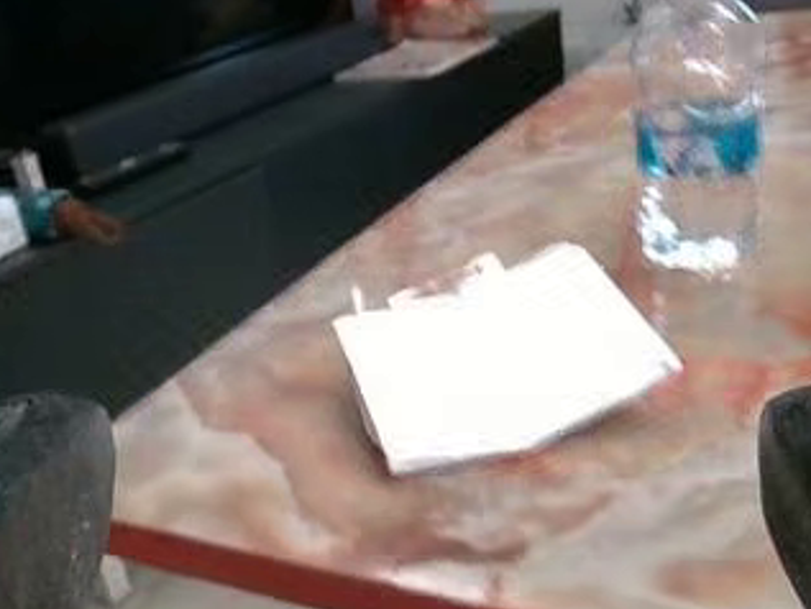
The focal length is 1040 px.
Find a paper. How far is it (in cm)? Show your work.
Position in the image: (502, 356)
Opposite edges: (363, 415), (627, 302)
Apparent span = sqrt((627 - 363)^2 + (415 - 302)^2) = 287 px
Physical span ≈ 11.1 cm
Distance = focal length * physical span / apparent span = 1040 * 11.1 / 287 = 40.2 cm
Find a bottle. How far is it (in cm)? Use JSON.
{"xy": [697, 106], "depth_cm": 44.9}
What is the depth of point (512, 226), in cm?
57.9
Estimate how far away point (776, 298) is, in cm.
44.9
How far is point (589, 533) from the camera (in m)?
0.323
